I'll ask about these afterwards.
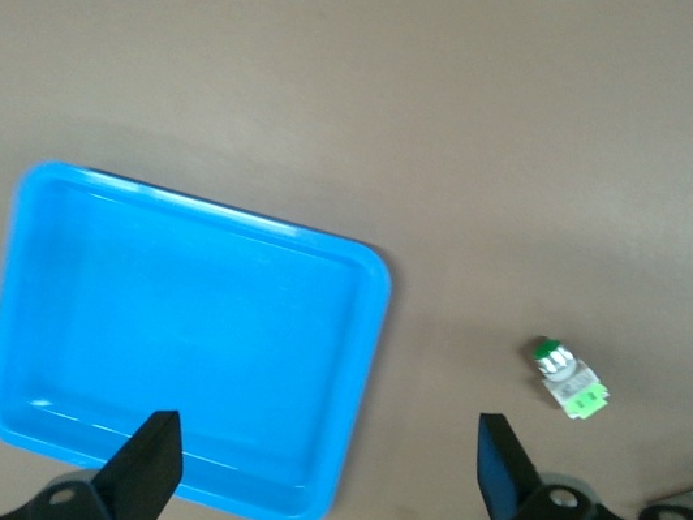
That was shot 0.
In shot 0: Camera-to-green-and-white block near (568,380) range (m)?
0.407

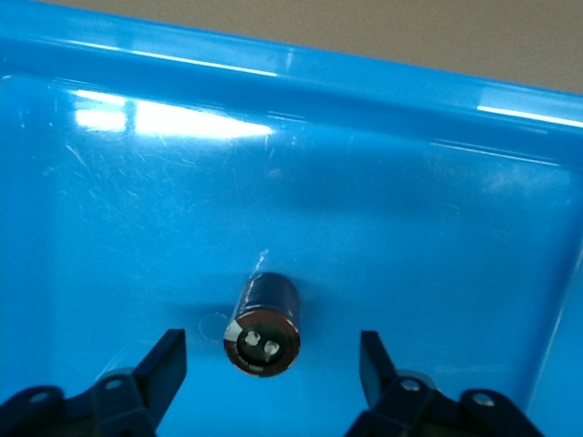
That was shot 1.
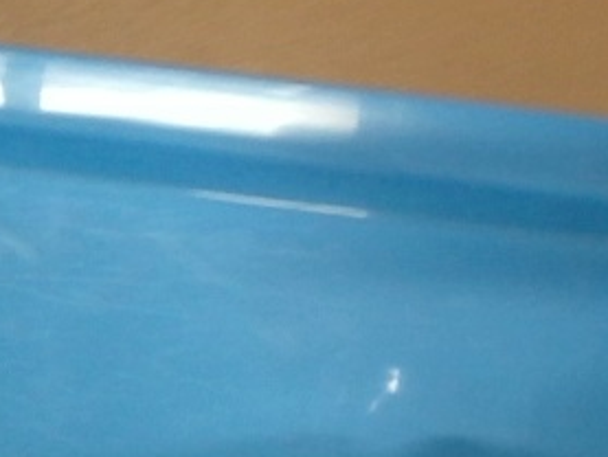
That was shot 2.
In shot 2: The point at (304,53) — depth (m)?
0.187

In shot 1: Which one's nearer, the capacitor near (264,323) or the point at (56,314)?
capacitor near (264,323)

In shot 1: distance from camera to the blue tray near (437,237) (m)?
0.172

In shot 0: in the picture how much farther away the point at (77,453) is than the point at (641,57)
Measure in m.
0.067

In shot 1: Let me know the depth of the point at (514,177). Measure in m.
0.165

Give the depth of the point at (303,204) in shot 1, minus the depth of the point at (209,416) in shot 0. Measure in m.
-0.307

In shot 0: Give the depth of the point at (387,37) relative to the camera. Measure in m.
0.416

